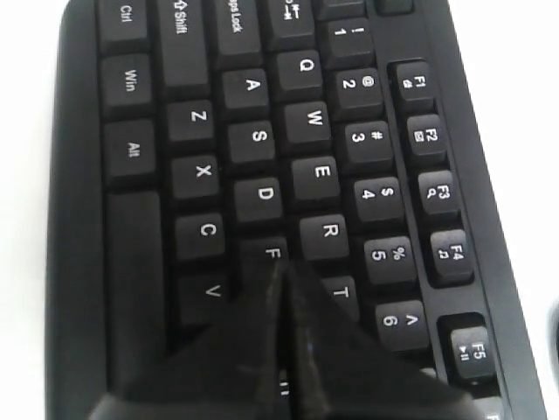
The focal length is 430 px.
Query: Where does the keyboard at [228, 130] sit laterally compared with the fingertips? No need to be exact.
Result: Roughly 2 centimeters left for the keyboard at [228, 130].
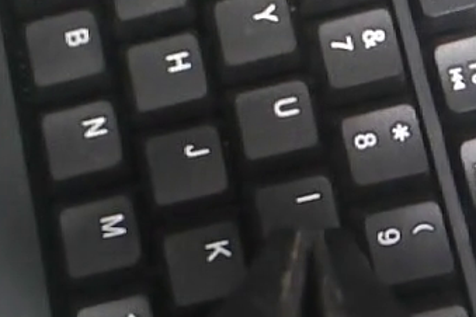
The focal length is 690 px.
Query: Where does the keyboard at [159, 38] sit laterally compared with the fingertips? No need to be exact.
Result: Roughly 3 centimeters left for the keyboard at [159, 38].
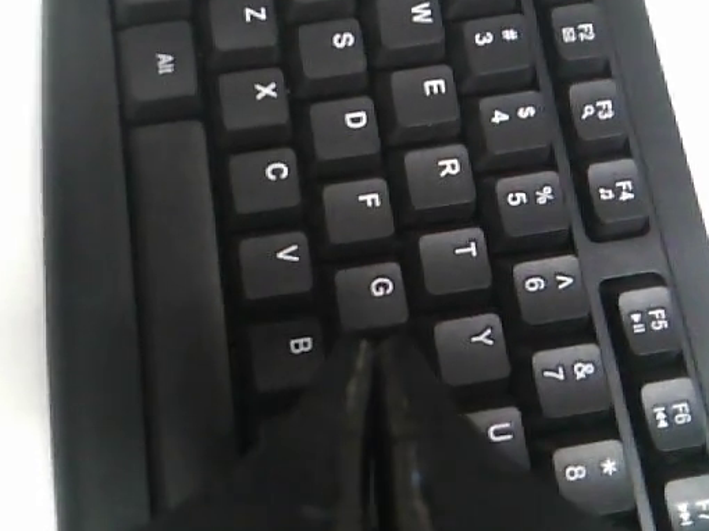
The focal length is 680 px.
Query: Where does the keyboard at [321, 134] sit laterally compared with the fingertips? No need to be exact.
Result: Roughly 1 centimeter left for the keyboard at [321, 134].
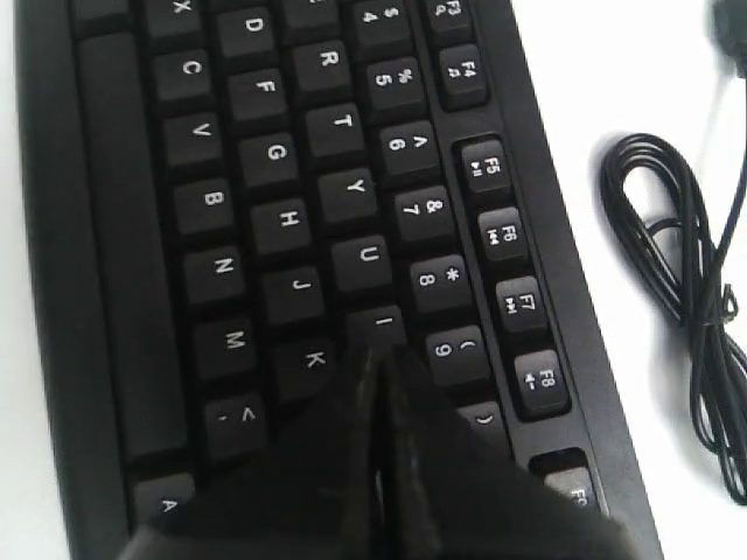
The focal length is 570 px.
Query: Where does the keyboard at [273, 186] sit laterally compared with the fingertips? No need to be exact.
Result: Roughly 3 centimeters left for the keyboard at [273, 186].
